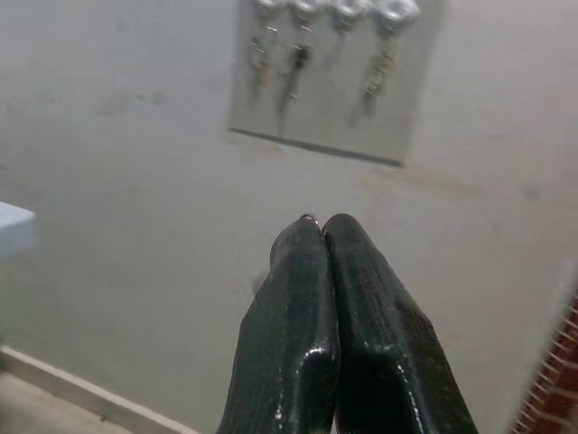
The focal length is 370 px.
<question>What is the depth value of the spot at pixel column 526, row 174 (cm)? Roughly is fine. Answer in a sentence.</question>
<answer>From where the picture was taken, the spot at pixel column 526, row 174 is about 49cm away.</answer>
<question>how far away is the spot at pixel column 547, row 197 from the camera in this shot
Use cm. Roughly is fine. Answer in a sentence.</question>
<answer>The camera is separated from the spot at pixel column 547, row 197 by 49cm.</answer>
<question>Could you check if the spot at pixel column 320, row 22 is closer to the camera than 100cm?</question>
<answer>Yes.</answer>
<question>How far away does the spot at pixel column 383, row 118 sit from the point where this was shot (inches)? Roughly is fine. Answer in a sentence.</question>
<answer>The camera sees the spot at pixel column 383, row 118 at a depth of 21in.</answer>
